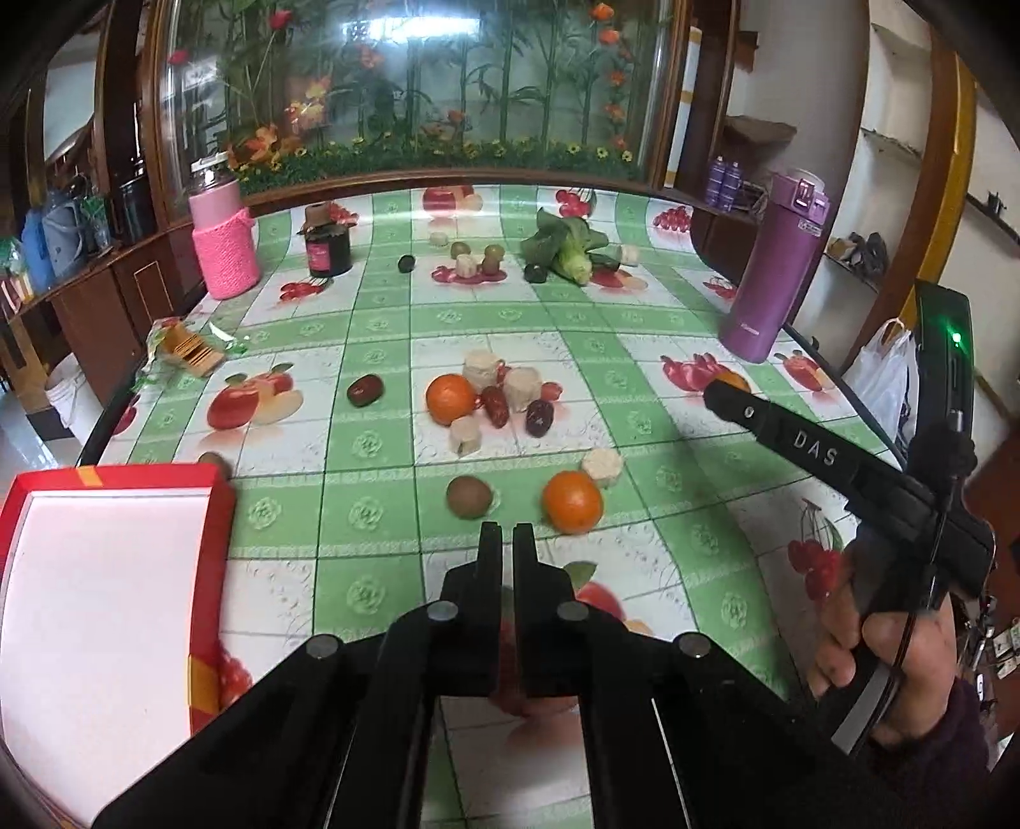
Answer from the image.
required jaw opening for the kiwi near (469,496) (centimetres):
3
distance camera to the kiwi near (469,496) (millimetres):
204
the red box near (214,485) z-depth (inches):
7
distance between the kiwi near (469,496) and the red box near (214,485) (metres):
0.15
